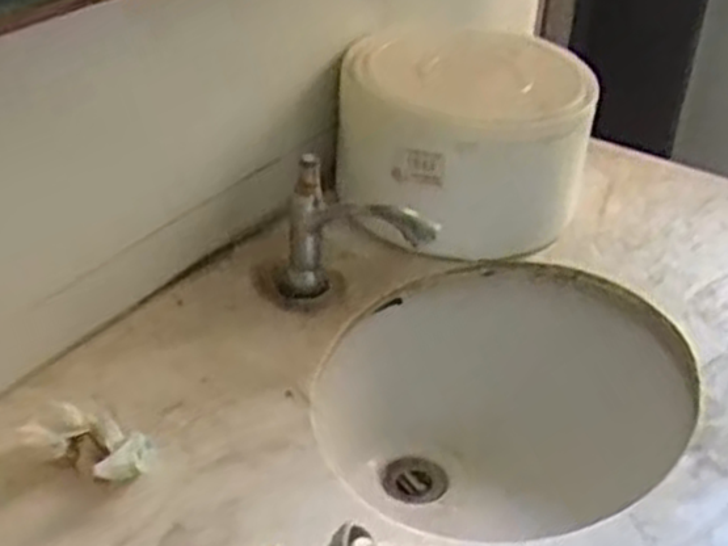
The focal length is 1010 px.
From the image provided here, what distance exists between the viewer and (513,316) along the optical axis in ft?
3.287

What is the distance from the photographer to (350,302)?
3.052 ft

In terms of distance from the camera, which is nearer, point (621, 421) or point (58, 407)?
point (58, 407)

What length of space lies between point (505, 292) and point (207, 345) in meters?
0.309

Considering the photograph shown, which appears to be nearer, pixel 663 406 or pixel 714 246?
pixel 663 406

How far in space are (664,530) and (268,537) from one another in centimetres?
28.9

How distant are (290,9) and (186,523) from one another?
1.859ft

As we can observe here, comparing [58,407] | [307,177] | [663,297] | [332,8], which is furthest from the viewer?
[332,8]

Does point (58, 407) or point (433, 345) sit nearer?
point (58, 407)

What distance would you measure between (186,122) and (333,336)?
29.5 centimetres

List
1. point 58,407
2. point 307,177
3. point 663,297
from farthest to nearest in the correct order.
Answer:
point 663,297
point 307,177
point 58,407

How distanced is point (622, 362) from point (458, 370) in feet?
0.524

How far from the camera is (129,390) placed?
819mm

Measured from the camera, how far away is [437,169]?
94.7 cm

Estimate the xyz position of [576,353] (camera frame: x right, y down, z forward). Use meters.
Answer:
(0.207, 0.079, 0.978)

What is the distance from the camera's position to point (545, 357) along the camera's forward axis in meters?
0.987

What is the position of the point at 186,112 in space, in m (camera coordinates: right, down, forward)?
(-0.180, -0.163, 1.033)

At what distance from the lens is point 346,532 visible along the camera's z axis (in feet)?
2.089

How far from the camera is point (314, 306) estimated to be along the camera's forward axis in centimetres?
93.2

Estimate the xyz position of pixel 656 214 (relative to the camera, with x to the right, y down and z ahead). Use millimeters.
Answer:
(327, -65, 1117)

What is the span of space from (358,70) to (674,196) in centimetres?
41.0

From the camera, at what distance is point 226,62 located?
1.032 metres

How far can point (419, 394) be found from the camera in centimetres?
100.0
